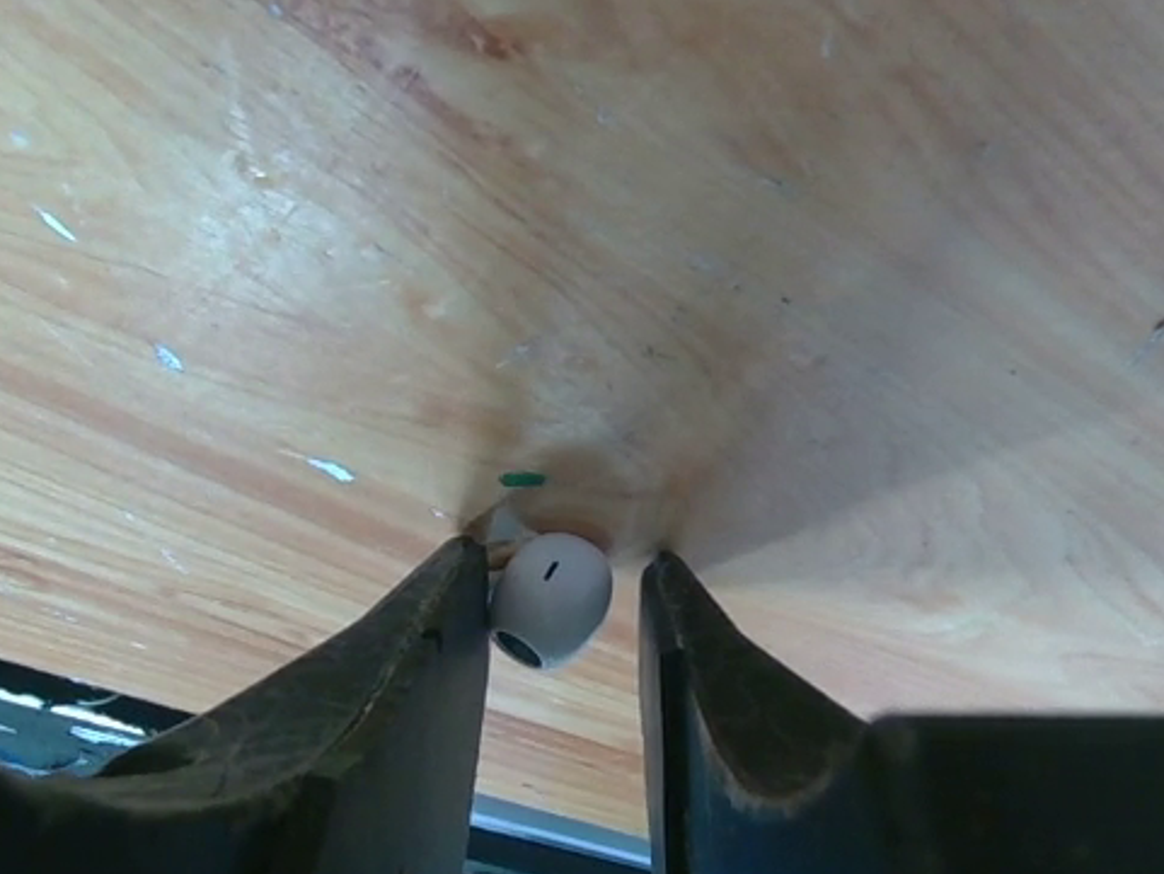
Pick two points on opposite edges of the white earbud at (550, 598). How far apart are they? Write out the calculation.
Real size ≈ 1.6 cm
Opposite edges: (504, 568), (597, 630)
Size in pixels = √((597 - 504)² + (630 - 568)²) = 112 px
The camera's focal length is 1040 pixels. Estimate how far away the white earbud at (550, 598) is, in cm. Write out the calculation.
Distance from the camera = focal length · real size / size in pixels = 1040 · 1.6 / 112 = 14.9 cm
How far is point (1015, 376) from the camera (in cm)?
10.4
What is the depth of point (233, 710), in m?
0.087
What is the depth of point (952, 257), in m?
0.091
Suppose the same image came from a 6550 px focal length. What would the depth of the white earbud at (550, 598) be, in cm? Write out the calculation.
Distance from the camera = focal length · real size / size in pixels = 6550 · 1.6 / 112 = 93.6 cm
